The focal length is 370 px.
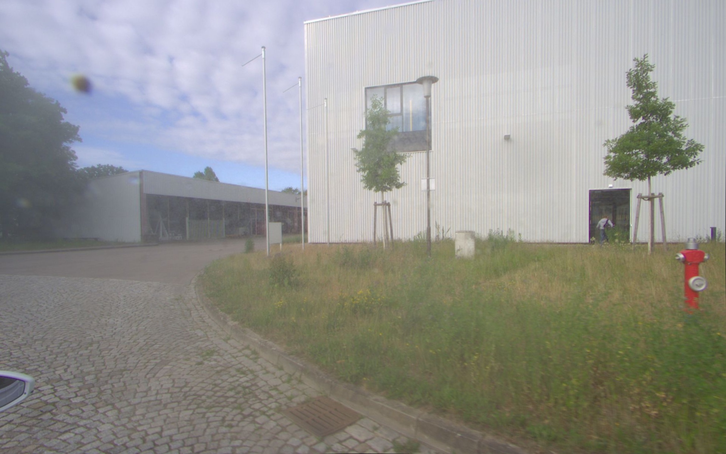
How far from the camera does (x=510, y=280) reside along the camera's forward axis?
8287 millimetres

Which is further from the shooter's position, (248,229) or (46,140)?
(248,229)

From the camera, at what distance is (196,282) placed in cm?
1004

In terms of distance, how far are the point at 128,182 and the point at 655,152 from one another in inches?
1323

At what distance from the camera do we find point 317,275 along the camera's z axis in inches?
362

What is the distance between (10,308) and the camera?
6.77 meters

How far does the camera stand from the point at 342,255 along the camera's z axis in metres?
11.1

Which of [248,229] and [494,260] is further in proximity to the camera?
[248,229]

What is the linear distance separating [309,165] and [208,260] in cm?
1152

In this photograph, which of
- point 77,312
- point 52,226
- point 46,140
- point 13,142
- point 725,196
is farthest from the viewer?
point 52,226

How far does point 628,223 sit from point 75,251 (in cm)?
3255

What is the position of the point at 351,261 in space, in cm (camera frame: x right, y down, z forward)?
(-35, 76, 1053)

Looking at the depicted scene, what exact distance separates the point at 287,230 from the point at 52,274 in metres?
45.4

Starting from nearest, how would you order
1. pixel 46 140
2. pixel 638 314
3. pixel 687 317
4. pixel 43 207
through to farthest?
1. pixel 687 317
2. pixel 638 314
3. pixel 46 140
4. pixel 43 207

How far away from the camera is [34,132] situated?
22.6 metres

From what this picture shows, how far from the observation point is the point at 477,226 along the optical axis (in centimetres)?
2231

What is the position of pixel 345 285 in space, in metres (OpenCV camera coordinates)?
(-0.38, 1.08, 8.14)

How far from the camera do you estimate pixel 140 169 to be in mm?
29497

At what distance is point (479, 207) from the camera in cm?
2219

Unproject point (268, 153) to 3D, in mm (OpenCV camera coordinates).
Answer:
(-3841, -3104, 14963)

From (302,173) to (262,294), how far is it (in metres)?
11.3

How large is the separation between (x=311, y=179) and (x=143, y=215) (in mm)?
14923

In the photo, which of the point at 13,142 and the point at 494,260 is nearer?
the point at 494,260
